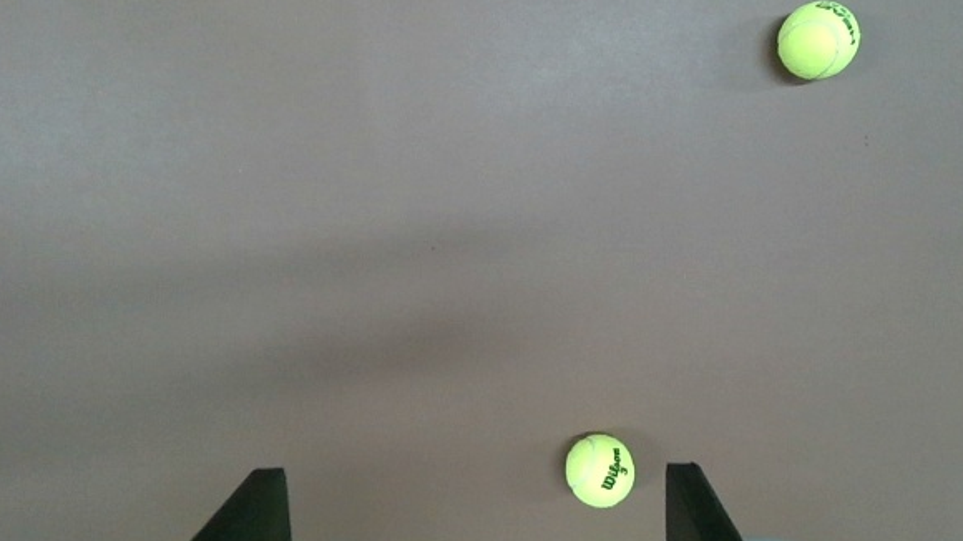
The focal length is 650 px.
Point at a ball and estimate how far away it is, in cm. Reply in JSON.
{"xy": [821, 32], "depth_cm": 54.7}
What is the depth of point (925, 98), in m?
0.613
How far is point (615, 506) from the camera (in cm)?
68.9
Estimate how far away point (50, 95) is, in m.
0.601
